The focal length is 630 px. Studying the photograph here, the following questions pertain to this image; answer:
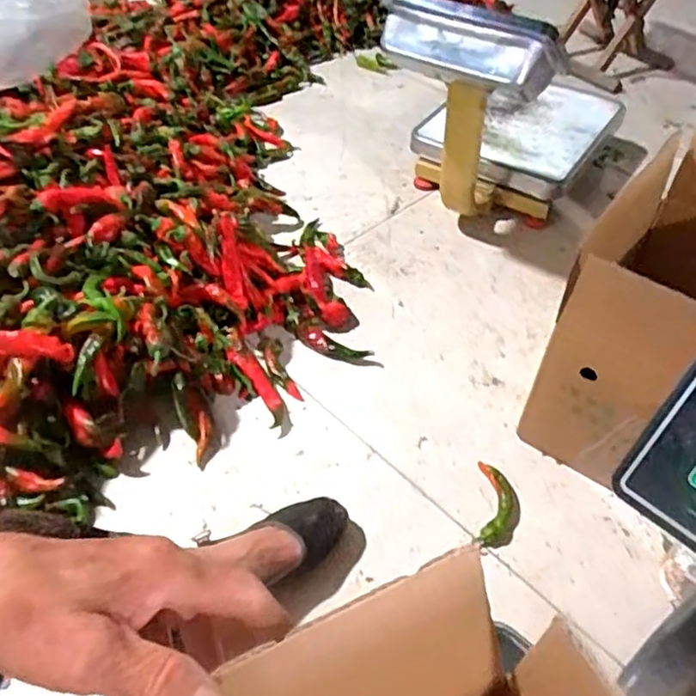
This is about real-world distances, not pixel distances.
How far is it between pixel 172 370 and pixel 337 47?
1173mm

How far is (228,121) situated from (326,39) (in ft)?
1.75

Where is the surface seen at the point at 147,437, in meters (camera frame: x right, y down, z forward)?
(-0.251, 0.112, 0.795)

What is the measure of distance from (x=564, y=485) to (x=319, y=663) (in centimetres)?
53.9

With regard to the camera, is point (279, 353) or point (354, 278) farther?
point (354, 278)

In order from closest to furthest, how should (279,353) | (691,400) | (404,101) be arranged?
(691,400)
(279,353)
(404,101)

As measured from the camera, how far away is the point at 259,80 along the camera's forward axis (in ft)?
4.95

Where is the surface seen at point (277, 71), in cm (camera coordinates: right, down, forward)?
(-16.6, -65.4, 150.1)

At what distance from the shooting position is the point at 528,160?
1088mm

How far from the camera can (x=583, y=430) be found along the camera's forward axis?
0.70 meters

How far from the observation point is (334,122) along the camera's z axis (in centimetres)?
139.2

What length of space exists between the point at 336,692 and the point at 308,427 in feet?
1.74

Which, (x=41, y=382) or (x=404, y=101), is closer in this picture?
(x=41, y=382)

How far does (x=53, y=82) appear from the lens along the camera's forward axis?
44.20 inches

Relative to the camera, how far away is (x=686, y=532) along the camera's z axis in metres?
0.40

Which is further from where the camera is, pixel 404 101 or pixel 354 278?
pixel 404 101

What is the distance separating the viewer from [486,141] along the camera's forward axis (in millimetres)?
1134

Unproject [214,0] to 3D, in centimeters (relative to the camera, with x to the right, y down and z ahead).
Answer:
(-34.0, -88.5, 161.5)

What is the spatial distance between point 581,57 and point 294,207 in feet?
3.15

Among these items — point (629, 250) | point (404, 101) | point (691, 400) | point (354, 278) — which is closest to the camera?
point (691, 400)

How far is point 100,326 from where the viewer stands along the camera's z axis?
2.422ft

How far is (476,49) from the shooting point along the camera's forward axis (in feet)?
2.48

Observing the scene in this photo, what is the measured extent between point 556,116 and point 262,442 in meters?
0.81
